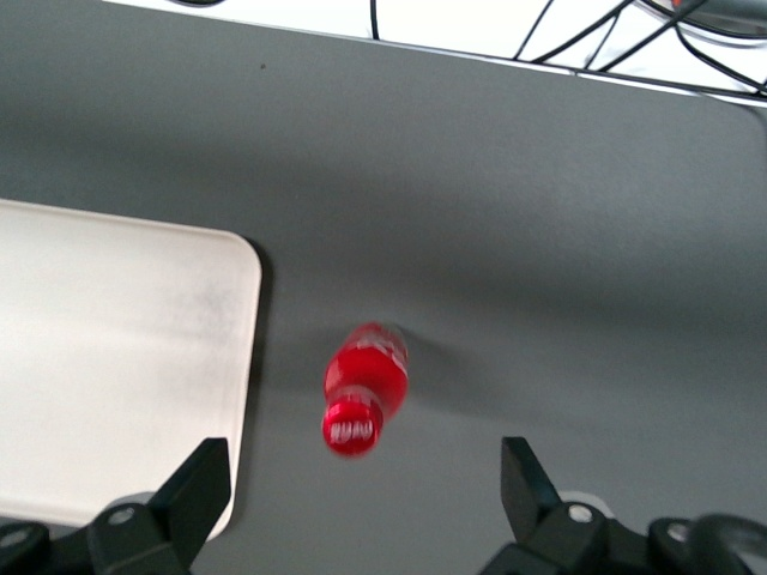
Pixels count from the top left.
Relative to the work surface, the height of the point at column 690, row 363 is 0.0 cm.
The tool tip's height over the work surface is 23.8 cm.
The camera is 39.0 cm above the work surface.
